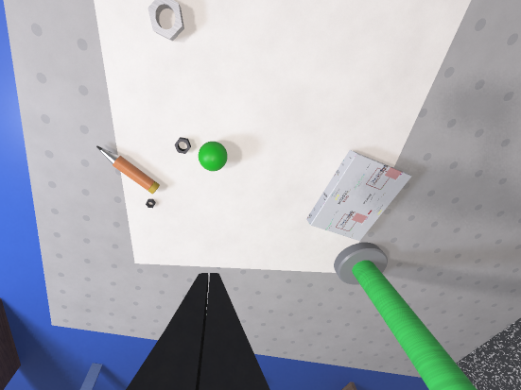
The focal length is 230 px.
Say how far the tool tip is from the ball.
A) 21 cm B) 13 cm C) 33 cm
A
Please report the left/right offset of the nut at pixel (178, 146) from the gripper.
A) right 6 cm B) left 6 cm
B
From the jaws, how far left or right is the nut at pixel (148, 205)?
A) left 11 cm B) right 11 cm
A
Tell me whether the jaws would still fall short of the nut at pixel (148, 205) once pushed 20 cm along their axis.
A) Yes B) No
A
